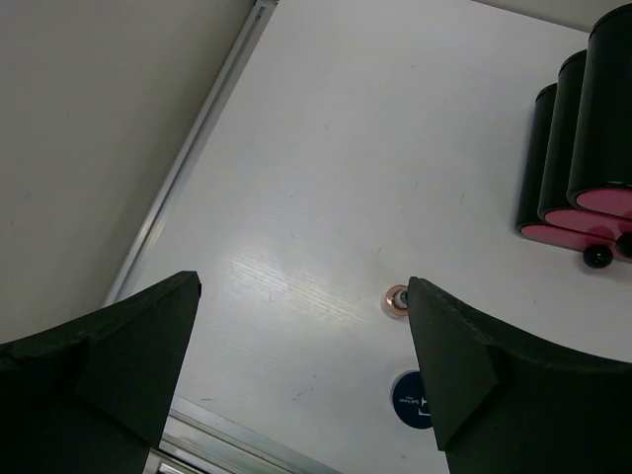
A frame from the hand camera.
Prompt: Looking at this photo, what's the depth of the spot at pixel [204, 222], in centimeters? Format: JSON
Response: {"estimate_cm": 53.7}

Prompt: What's the distance to the spot at pixel [406, 218] from the camera position, in centimeters? Format: JSON
Response: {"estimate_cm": 52.2}

Prompt: What's the depth to the spot at pixel [108, 59], in centimeters? Format: JSON
Response: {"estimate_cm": 42.4}

